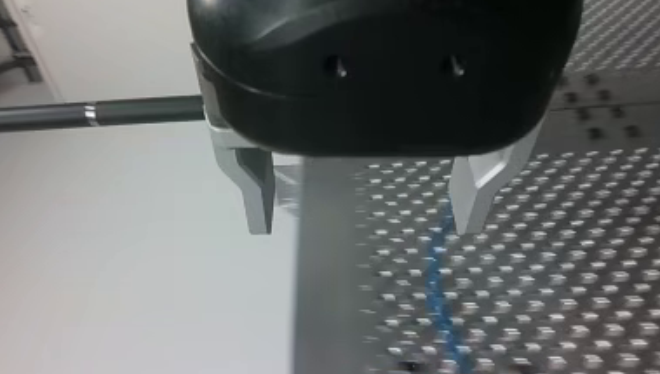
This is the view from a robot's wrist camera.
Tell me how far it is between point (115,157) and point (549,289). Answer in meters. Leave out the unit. 1.571
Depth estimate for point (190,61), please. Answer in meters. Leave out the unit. 1.775
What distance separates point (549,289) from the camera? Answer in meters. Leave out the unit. 0.341
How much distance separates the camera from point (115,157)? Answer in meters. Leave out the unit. 1.673
